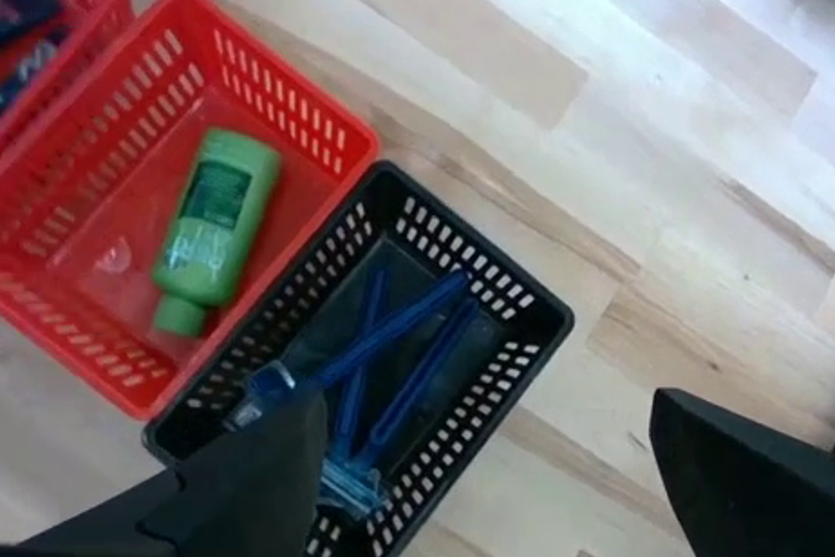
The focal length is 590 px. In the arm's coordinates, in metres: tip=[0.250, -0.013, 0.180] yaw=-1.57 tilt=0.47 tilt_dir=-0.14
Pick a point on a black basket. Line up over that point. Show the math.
Black basket: at (494, 310)
Where the gripper would land: (441, 399)
Offset right in the image ≈ 0.026 m
Offset up in the image ≈ 0.045 m
Image right, in the arm's axes = (cos(yaw), sin(yaw)) = (cos(-1.57), sin(-1.57)) = (0.001, -1.000)
Image up, in the arm's axes = (-sin(yaw), cos(yaw)) = (1.000, 0.001)
Move = offset right × image right + offset up × image up = 0.026 × (0.001, -1.000) + 0.045 × (1.000, 0.001) = (0.045, -0.026) m
Target = tip + move = (0.250, -0.013) + (0.045, -0.026) = (0.295, -0.039) m
Distance to move = √(0.045² + (-0.026)²) = 0.052 m
Lined up to begin with (within 0.02 m)? 0.052 ≥ 0.02, so no
